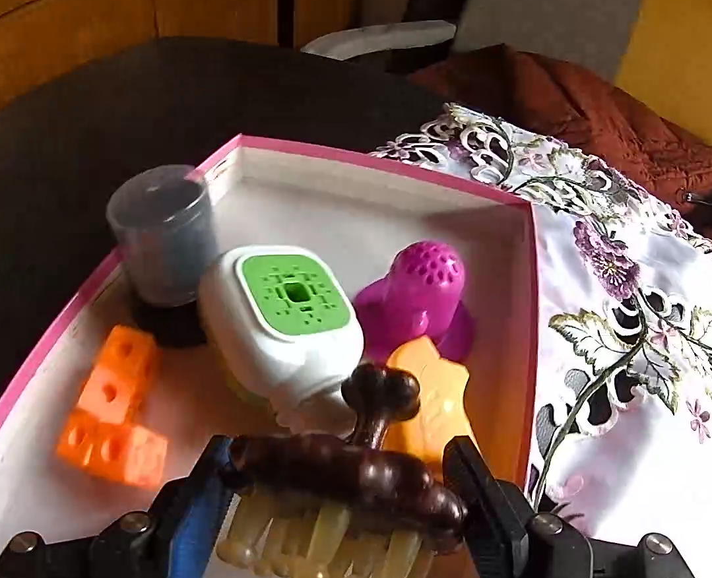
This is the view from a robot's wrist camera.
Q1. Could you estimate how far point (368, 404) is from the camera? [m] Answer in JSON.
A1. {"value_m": 0.11}

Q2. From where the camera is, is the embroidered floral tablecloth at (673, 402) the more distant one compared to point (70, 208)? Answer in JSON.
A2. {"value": false}

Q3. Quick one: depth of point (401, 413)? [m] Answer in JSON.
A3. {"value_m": 0.11}

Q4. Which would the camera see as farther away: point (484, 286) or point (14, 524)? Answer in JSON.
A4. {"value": "point (484, 286)"}

